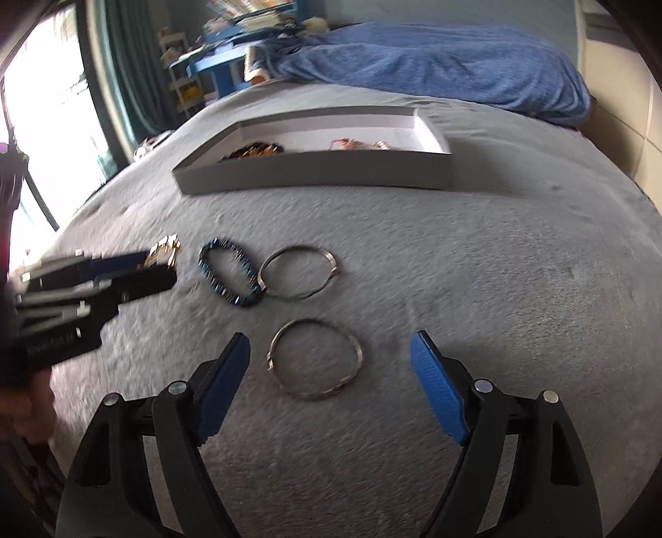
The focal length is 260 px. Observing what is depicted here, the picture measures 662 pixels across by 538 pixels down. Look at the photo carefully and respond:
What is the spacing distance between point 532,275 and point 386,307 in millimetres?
114

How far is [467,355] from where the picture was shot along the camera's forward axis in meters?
0.112

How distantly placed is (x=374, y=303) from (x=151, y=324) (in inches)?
5.88

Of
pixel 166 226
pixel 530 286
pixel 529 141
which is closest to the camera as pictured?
pixel 530 286

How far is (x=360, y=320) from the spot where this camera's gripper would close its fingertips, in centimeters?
2.1

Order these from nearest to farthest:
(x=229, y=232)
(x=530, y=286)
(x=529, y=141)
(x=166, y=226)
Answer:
(x=530, y=286)
(x=229, y=232)
(x=166, y=226)
(x=529, y=141)

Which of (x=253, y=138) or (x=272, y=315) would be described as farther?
(x=253, y=138)

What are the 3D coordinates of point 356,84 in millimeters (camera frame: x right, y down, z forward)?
(104, -692, 751)

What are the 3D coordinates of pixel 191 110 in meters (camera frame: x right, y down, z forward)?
(-1.170, -1.392, 1.638)

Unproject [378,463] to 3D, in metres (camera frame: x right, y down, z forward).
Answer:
(0.021, 0.080, 0.083)

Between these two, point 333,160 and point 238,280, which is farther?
point 333,160

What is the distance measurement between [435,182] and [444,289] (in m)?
0.116

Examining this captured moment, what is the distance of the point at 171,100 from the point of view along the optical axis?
145.4 centimetres

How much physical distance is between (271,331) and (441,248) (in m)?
0.124

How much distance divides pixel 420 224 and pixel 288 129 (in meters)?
0.293

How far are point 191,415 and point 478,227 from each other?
0.213 m

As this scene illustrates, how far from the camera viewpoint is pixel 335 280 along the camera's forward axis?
156 mm

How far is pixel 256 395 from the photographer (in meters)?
0.111

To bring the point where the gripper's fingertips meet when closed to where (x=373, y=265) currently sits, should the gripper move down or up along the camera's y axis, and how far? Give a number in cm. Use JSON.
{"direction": "up", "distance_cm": 4.1}

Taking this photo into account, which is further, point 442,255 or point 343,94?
point 343,94

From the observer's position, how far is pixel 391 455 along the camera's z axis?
0.084m

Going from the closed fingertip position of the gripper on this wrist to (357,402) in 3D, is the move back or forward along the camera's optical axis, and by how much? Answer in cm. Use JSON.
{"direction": "back", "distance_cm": 2.5}

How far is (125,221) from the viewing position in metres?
0.256

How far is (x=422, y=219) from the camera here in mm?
187

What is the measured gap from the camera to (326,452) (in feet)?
0.291

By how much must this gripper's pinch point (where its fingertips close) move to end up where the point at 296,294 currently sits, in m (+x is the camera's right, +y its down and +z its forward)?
(-0.020, -0.023, 0.022)

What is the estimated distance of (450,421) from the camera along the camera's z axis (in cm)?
6.0
